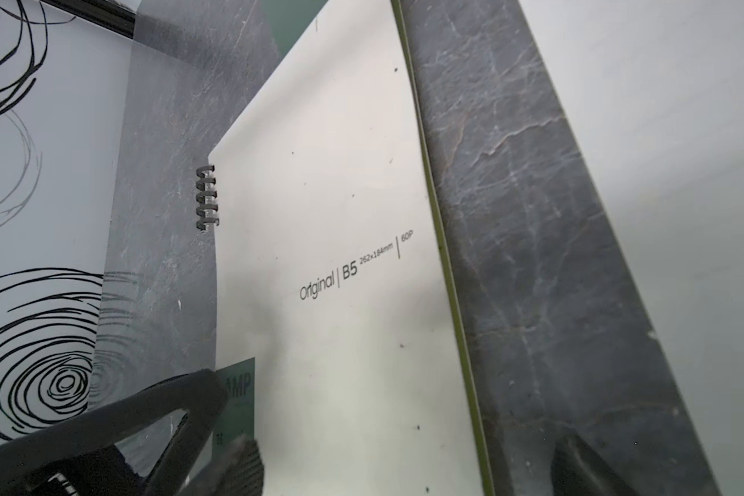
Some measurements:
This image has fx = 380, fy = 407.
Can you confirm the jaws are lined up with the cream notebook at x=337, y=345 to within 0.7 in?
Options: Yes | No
No
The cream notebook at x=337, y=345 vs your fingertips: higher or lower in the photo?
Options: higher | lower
higher
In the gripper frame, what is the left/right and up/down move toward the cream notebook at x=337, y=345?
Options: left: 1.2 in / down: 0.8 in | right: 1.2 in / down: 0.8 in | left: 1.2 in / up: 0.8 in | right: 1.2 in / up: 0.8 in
left: 1.2 in / down: 0.8 in
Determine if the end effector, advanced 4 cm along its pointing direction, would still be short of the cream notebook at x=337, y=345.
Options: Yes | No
Yes
